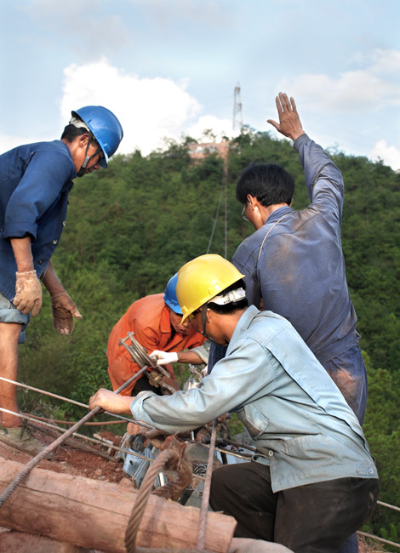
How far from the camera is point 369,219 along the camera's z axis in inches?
858

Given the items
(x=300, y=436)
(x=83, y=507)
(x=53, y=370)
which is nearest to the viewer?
(x=83, y=507)

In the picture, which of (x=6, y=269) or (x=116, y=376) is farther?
(x=116, y=376)

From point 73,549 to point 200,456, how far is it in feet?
5.88

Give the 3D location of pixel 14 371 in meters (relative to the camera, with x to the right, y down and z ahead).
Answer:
(-1.06, 0.54, 2.96)

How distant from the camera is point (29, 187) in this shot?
274 centimetres

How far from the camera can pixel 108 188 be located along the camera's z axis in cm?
2666

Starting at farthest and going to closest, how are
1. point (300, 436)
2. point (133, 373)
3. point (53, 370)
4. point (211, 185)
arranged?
point (211, 185) > point (53, 370) > point (133, 373) > point (300, 436)

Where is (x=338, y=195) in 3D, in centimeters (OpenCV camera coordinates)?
(74, -44, 279)

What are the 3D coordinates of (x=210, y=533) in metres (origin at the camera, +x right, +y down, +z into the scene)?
(0.03, 0.68, 1.38)

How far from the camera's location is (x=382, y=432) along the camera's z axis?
9.60 metres

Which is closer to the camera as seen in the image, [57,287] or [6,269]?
[6,269]

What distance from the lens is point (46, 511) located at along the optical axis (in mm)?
1441

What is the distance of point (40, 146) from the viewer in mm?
2936

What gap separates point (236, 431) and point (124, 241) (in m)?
14.0

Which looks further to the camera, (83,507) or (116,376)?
(116,376)

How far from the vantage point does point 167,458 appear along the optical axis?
1366mm

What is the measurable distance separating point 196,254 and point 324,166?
17.6 m

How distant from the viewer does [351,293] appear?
59.9 feet

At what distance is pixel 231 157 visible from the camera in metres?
28.9

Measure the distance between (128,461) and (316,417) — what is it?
2.20m

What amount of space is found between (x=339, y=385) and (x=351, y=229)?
63.6 feet

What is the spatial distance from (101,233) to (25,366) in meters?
13.5
